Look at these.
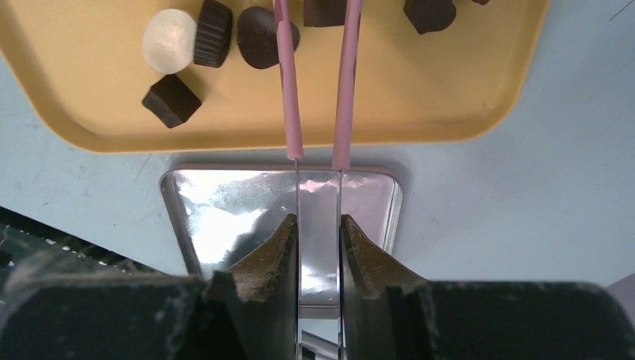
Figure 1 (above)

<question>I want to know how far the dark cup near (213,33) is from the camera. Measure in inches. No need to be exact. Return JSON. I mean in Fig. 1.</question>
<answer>{"answer_in": 7}</answer>
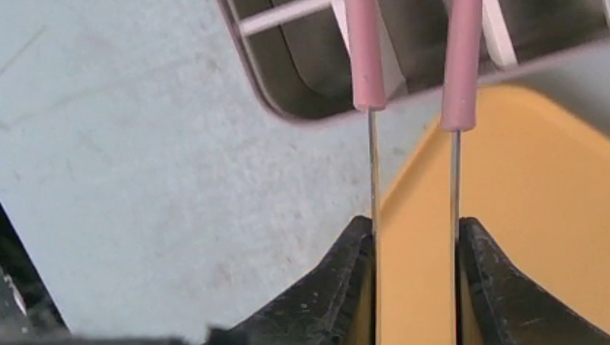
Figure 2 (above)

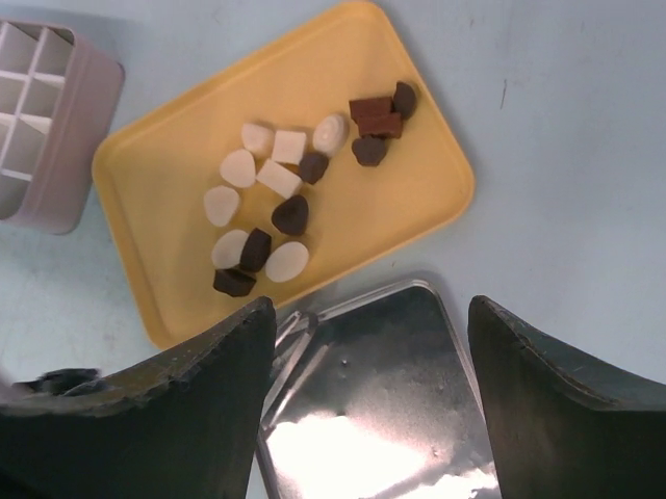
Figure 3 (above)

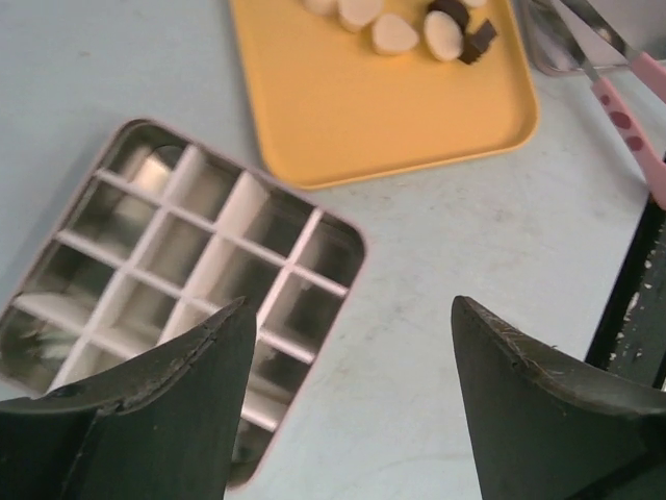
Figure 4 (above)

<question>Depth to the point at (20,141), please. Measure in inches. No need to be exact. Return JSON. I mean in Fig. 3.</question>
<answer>{"answer_in": 17}</answer>
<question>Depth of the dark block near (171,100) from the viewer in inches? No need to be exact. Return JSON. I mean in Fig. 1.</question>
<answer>{"answer_in": 8}</answer>
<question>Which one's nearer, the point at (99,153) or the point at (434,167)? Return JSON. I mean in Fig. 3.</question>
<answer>{"answer": "point at (434,167)"}</answer>
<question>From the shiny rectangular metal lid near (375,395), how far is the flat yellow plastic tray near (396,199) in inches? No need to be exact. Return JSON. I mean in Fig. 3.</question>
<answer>{"answer_in": 6}</answer>
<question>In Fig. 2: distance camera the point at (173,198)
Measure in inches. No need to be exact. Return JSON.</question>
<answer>{"answer_in": 13}</answer>
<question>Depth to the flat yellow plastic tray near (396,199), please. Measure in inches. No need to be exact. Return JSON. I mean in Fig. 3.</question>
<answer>{"answer_in": 14}</answer>
